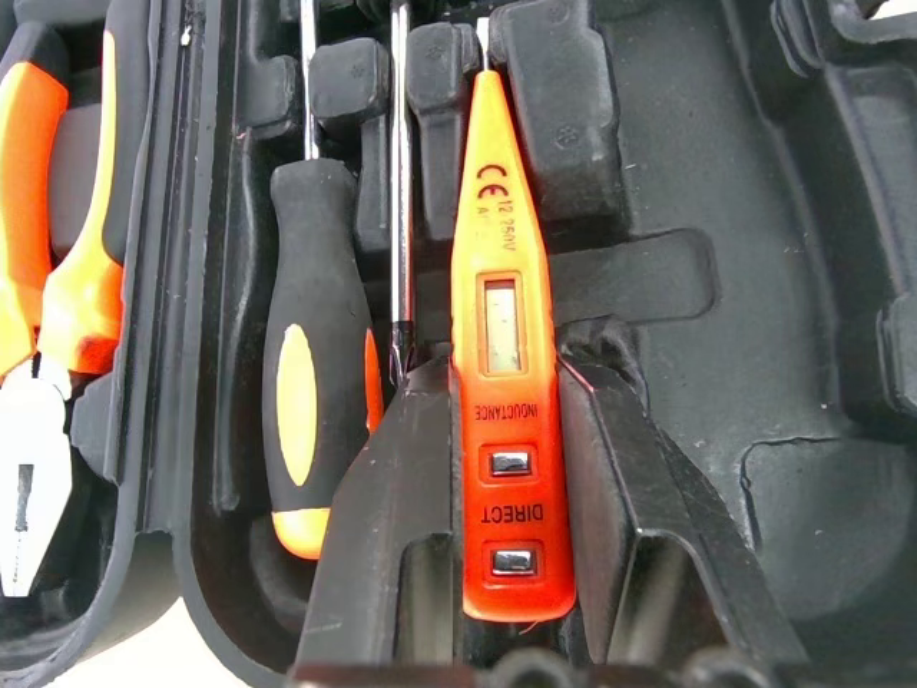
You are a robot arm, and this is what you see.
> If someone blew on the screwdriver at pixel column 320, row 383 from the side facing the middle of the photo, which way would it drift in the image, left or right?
left
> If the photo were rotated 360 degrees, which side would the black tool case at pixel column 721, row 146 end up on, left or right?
right
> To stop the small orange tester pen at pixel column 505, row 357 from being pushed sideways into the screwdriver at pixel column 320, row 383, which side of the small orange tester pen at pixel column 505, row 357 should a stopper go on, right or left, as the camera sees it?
left
